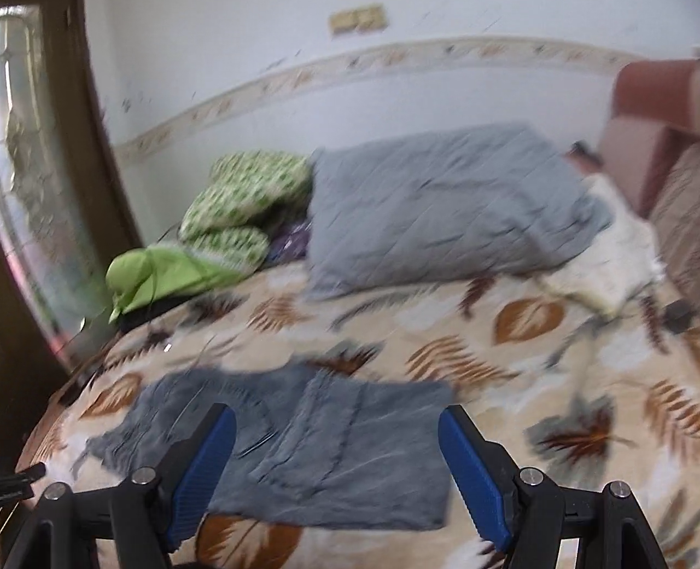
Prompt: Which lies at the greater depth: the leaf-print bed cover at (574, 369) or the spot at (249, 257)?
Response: The spot at (249, 257) is the farther one.

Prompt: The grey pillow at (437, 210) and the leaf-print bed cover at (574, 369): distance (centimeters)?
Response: Close to 39.6cm.

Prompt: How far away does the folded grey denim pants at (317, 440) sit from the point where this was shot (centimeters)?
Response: 34.5cm from the camera.

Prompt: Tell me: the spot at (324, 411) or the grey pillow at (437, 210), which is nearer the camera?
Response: The spot at (324, 411) sits closer.

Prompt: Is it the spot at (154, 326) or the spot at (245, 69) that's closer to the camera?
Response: Should be the spot at (154, 326).

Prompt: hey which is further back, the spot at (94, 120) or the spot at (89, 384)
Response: It would be the spot at (94, 120).

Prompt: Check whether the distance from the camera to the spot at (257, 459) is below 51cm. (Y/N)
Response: Y.

